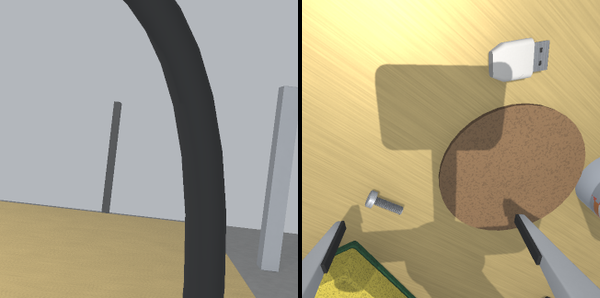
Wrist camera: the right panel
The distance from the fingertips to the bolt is 0.04 m.
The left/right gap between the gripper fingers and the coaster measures 0.05 m to the right.
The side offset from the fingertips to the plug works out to 0.04 m to the right.
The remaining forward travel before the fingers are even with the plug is 0.02 m.
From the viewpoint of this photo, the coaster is 0.14 m away.
